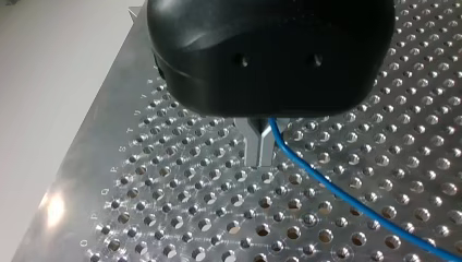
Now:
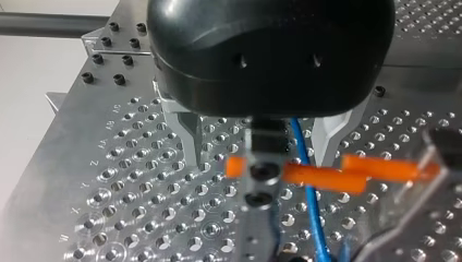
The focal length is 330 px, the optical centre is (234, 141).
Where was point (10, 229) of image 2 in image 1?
[115, 78]
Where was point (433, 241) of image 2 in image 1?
[411, 74]
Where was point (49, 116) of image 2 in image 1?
[131, 24]
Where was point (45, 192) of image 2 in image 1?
[135, 58]
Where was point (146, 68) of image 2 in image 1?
out of view
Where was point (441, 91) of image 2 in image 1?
out of view
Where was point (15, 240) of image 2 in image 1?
[119, 83]
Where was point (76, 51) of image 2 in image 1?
out of view
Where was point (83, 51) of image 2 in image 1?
out of view
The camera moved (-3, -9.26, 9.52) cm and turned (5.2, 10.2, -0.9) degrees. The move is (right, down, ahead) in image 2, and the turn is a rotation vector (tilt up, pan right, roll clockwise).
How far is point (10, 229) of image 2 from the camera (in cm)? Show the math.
Same point in image 1: (115, 78)
Lens distortion: small
With the camera's turn undone = (115, 78) rotated by (-5.2, -10.2, 0.9) degrees = (46, 102)
Shift in y = 102 - 229 = -127 px
Pixels from centre = 102 - 141 = -39 px
Depth = (focal length * move down - pixels from centre * move ahead) / shift = (330 * (-9.26) - (-39) * 9.52) / (-127) = (-3055.8 - (-371.28)) / (-127) = -2684.52 / (-127) = 21.1 cm
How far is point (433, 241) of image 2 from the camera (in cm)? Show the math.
Same point in image 1: (411, 74)
Lens distortion: small
With the camera's turn undone = (411, 74) rotated by (-5.2, -10.2, 0.9) degrees = (340, 111)
Shift in y = 111 - 241 = -130 px
Pixels from centre = 111 - 141 = -30 px
Depth = (focal length * move down - pixels from centre * move ahead) / shift = (330 * (-9.26) - (-30) * 9.52) / (-130) = (-3055.8 - (-285.6)) / (-130) = -2770.2 / (-130) = 21.3 cm
